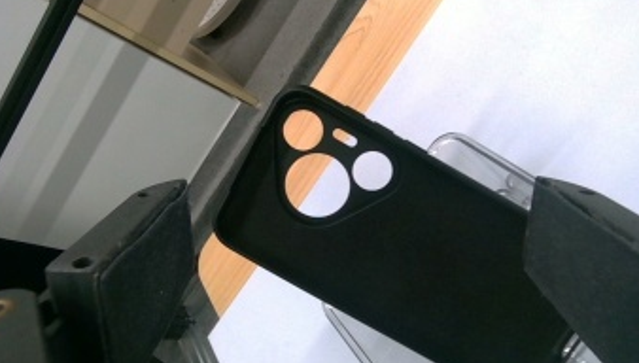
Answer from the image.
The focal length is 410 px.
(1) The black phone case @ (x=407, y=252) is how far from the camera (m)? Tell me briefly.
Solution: Looks like 0.181 meters.
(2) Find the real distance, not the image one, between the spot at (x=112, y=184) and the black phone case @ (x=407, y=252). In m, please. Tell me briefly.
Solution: Estimated: 1.323 meters.
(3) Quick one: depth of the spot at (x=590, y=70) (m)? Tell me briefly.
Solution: Around 0.214 meters.
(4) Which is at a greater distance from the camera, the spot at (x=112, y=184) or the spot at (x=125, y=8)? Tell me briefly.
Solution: Farther: the spot at (x=112, y=184)
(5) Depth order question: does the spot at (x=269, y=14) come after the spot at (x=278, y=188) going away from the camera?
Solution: yes
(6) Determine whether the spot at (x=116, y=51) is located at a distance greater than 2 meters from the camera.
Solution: no
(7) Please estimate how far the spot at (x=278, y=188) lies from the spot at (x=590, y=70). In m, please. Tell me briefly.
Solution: Around 0.175 meters.
